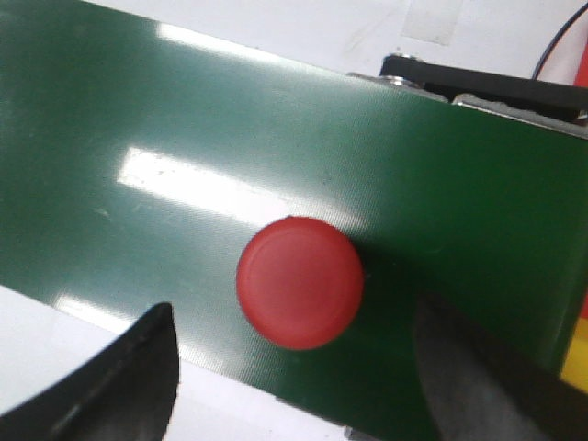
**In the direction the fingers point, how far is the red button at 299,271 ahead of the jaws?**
0.03 m from the fingertips.

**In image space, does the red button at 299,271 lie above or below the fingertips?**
The red button at 299,271 appears above the fingertips in the photo.

